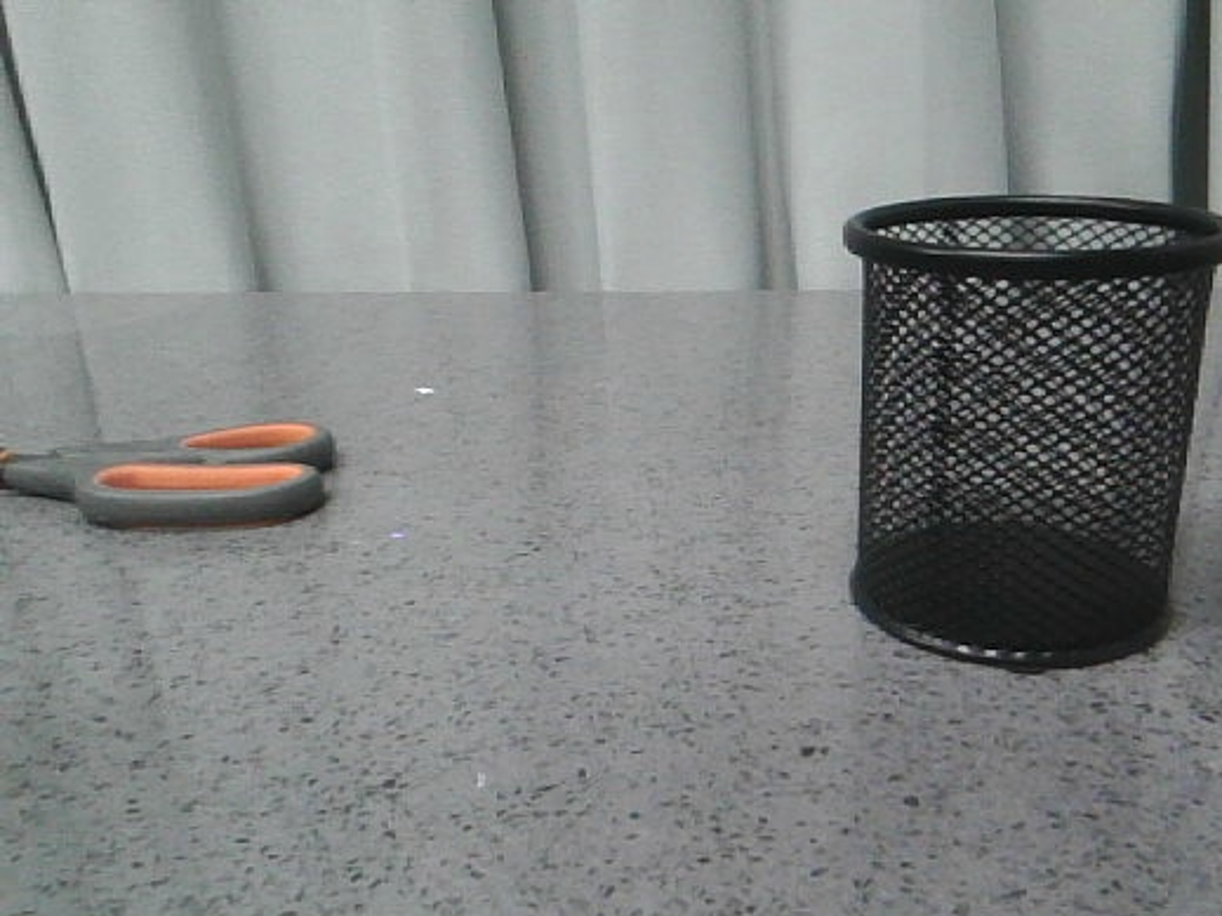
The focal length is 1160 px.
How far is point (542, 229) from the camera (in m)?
0.706
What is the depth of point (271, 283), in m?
0.708
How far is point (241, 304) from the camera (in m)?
0.675
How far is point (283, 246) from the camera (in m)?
0.705
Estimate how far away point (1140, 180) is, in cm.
68.1
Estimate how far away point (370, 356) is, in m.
0.726
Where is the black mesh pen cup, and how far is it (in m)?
(1030, 415), 0.249 m
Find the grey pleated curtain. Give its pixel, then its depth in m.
(147, 144), 0.637 m
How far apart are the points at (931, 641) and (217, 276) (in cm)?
55.8
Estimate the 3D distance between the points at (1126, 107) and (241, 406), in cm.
55.0
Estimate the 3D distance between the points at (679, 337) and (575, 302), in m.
0.079
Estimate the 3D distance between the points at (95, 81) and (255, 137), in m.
0.085
